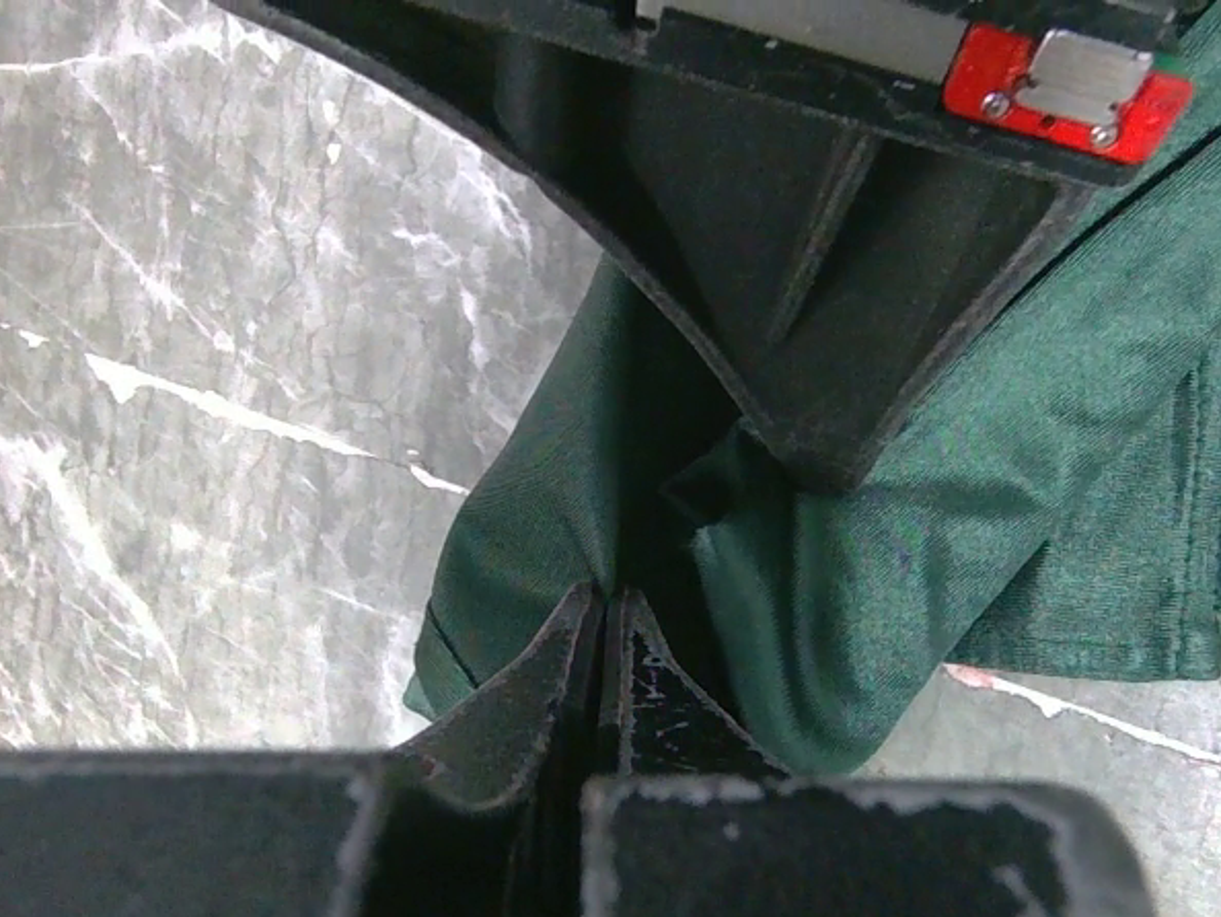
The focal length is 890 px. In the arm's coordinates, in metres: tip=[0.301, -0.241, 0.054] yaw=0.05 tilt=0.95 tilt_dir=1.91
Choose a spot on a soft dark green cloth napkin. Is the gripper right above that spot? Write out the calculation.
Soft dark green cloth napkin: at (1022, 554)
Where the gripper would land: (691, 584)
Error right in the picture ≈ 0.065 m
Error up in the picture ≈ 0.009 m
Picture right, in the arm's axes = (cos(yaw), sin(yaw)) = (cos(0.05), sin(0.05)) = (0.999, 0.050)
Picture up, in the arm's axes = (-sin(yaw), cos(yaw)) = (-0.050, 0.999)
Move = error right × picture right + error up × picture up = 0.065 × (0.999, 0.050) + 0.009 × (-0.050, 0.999) = (0.064, 0.012) m
Goal = tip + move = (0.301, -0.241) + (0.064, 0.012) = (0.365, -0.229) m
Distance to move = √(0.064² + 0.012²) = 0.065 m
Lined up (within 0.02 m)? 0.065 ≥ 0.02, so no
